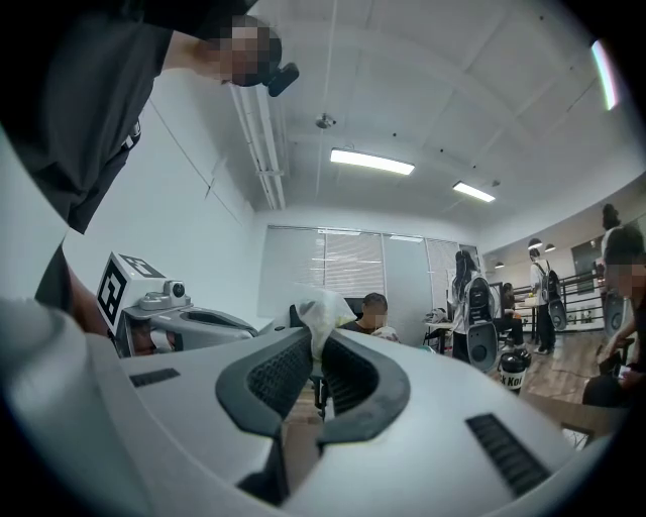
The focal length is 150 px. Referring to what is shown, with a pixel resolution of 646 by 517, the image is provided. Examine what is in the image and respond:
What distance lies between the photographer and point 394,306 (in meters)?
2.525

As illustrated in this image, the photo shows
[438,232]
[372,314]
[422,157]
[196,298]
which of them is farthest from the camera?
[438,232]

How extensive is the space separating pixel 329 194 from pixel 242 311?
2.743 m

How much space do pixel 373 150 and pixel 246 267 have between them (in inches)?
123.78

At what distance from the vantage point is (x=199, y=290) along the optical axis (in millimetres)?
1328

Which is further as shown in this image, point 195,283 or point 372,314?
point 195,283

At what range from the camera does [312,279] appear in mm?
2592

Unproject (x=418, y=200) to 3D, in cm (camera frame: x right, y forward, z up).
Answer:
(236.5, 319.2, 129.9)

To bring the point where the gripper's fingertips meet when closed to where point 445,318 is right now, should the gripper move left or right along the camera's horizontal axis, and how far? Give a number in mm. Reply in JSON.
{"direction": "right", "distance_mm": 1890}

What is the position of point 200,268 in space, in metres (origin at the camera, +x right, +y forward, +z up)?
(-1.249, 1.357, -0.143)

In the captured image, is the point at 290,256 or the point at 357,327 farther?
the point at 290,256

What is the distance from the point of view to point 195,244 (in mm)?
1280

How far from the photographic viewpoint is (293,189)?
3.036 m

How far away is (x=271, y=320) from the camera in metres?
2.199

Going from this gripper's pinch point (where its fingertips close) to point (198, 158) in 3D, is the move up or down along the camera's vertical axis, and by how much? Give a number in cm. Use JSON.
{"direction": "up", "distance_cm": 102.3}

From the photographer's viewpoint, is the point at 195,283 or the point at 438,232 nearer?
the point at 195,283

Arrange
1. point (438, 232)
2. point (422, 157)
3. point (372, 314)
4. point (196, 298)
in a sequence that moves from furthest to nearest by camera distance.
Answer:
point (438, 232)
point (422, 157)
point (196, 298)
point (372, 314)

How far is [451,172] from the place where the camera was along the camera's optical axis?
2505mm

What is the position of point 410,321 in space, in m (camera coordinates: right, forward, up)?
(1.673, 2.457, -1.245)

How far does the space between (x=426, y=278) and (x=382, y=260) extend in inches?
41.59

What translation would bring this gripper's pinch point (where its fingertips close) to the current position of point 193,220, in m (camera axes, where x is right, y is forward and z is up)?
(-1.232, 1.121, 0.384)

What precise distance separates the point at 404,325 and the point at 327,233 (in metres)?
2.226

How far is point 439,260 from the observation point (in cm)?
284.4

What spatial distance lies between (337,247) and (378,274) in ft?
2.899

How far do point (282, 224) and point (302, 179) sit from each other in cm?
115.4

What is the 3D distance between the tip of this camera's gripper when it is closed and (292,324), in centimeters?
244.7

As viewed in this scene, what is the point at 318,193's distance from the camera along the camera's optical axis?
3039 mm
